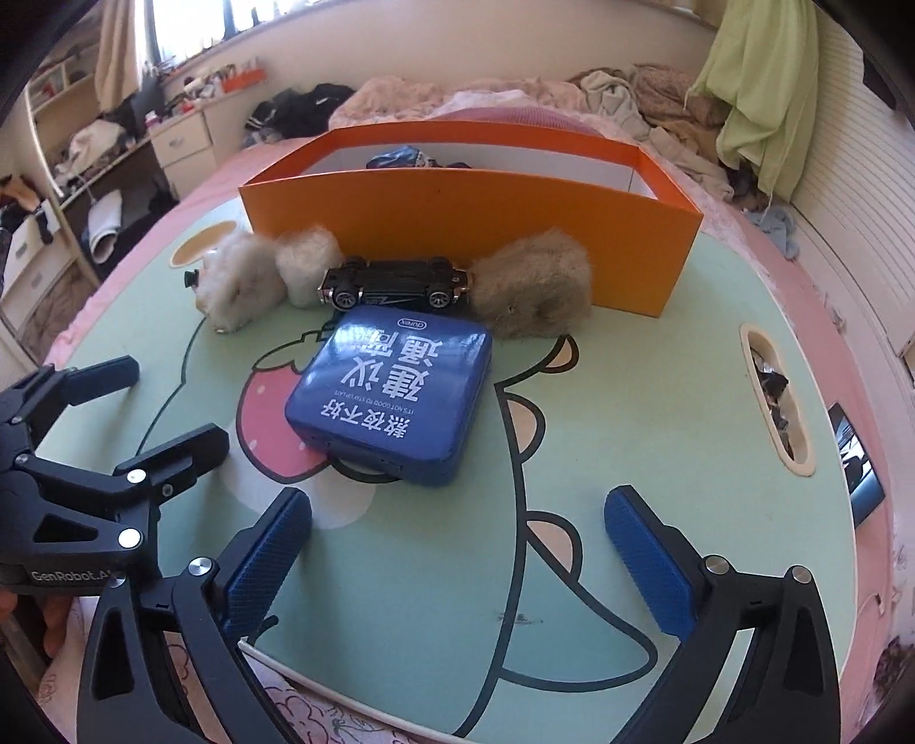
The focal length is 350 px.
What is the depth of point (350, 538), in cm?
11.2
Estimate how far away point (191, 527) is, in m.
0.11
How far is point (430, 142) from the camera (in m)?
0.23
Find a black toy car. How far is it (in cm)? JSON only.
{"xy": [394, 284], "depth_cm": 15.9}
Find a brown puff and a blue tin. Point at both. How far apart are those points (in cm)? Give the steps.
Brown puff: at (531, 285), depth ≈ 14.8 cm
Blue tin: at (394, 395), depth ≈ 11.9 cm
Gap across the image ≈ 7.1 cm
Depth gap = 14.8 - 11.9 = 2.9 cm
Total distance = sqrt(gap across the image^2 + depth gap^2) = sqrt(7.1^2 + 2.9^2) = 7.7 cm
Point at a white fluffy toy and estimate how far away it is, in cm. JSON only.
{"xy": [241, 281], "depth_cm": 15.6}
